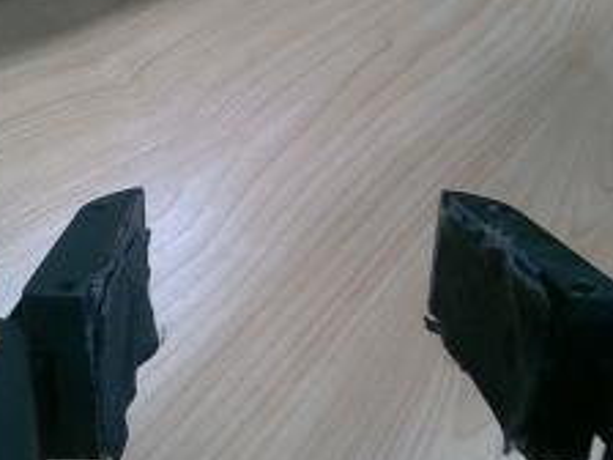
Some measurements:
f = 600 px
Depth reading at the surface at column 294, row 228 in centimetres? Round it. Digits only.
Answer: 23
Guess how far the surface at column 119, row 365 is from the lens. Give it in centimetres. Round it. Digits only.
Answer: 8
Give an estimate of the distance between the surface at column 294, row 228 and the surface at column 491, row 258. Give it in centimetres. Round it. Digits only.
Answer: 14
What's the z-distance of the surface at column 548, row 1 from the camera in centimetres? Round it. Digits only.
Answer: 40
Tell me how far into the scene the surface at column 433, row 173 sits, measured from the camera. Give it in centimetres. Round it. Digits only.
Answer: 27
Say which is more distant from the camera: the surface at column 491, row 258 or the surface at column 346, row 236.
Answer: surface at column 346, row 236
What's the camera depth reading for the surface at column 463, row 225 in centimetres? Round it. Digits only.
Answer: 10
